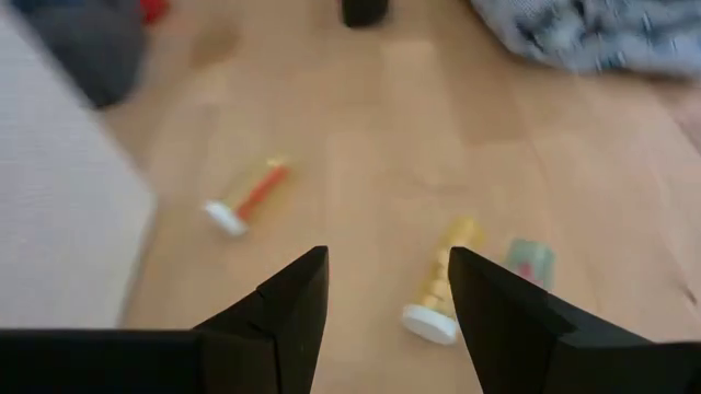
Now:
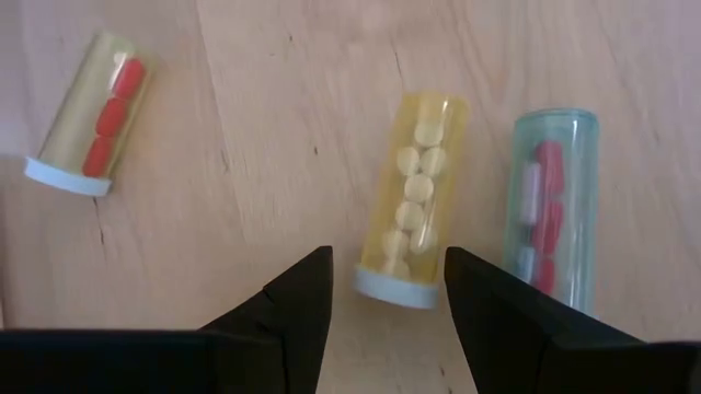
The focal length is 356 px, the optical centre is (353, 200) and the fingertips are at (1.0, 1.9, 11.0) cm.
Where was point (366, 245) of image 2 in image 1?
[416, 290]
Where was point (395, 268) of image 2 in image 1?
[436, 304]
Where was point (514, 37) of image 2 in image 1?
[511, 204]
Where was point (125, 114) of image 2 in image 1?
[265, 196]
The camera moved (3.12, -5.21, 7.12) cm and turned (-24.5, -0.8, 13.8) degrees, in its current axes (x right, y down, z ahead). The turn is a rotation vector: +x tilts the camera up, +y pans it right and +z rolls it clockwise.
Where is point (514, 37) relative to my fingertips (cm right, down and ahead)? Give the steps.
Same point in image 1: (511, 204)
Lens distortion: small, but the point shifts too little to triangulate reliably
Estimated depth: about 12.2 cm
Right of the camera = (x - centre x) * depth / focal length = (514 - 353) * 12.2 / 356 = 5.5 cm
Down from the camera = (y - centre y) * depth / focal length = (37 - 200) * 12.2 / 356 = -5.6 cm
From the fingertips = (right, down, depth) - fingertips = (5.5, -5.6, 12.2) - (1.0, 1.9, 11.0) = (4.5, -7.5, 1.2) cm
Between the fingers? no
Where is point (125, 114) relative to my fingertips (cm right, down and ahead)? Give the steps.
Same point in image 1: (265, 196)
Lens distortion: small
With the camera's turn undone = (265, 196) rotated by (24.5, 0.8, -13.8) degrees = (245, 59)
Shift in x = 245 - 125 = 120 px
Pixels from centre = 245 - 353 = -108 px
Depth = (focal length * move right - pixels from centre * move ahead) / shift = (356 * 3.12 - (-108) * 7.12) / 120 = (1110.72 - (-768.96)) / 120 = 1879.68 / 120 = 15.7 cm
Right of the camera: about -10.2 cm
Down from the camera: about -3.9 cm
From the fingertips = (right, down, depth) - fingertips = (-10.2, -3.9, 15.7) - (1.0, 1.9, 11.0) = (-11.2, -5.8, 4.7) cm
Between the fingers? no
